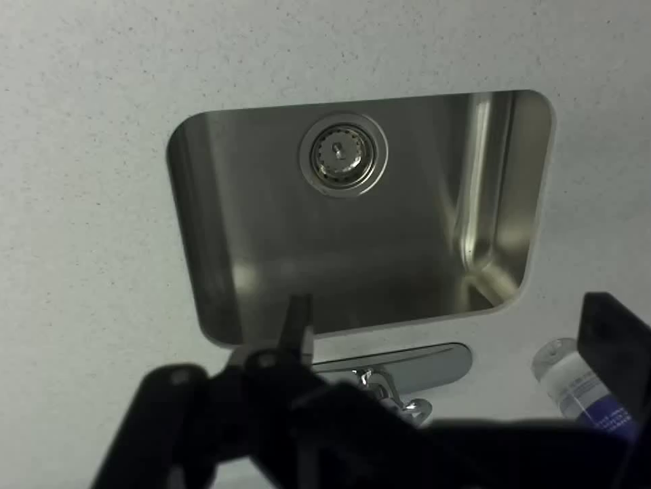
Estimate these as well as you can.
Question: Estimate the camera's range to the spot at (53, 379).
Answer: 536 mm

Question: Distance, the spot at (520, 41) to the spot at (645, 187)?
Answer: 238 mm

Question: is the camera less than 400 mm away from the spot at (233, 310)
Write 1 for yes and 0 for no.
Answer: 0

